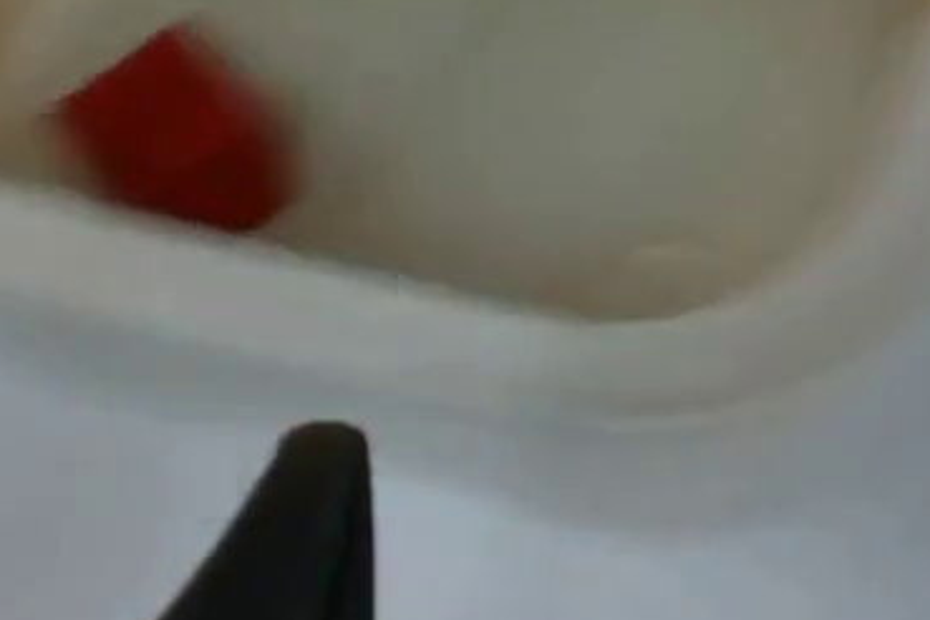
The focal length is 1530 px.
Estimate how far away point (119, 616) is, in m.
0.429
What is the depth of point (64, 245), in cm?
34.8
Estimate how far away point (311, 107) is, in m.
0.510
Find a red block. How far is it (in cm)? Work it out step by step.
Pixel: (177, 137)
Opposite edges: (124, 60), (241, 230)
Apparent size = sqrt((241 - 124)**2 + (230 - 60)**2) = 206 px
True size ~ 6.4 cm
Distance = focal length * true size / apparent size = 1530 * 6.4 / 206 = 47.5 cm
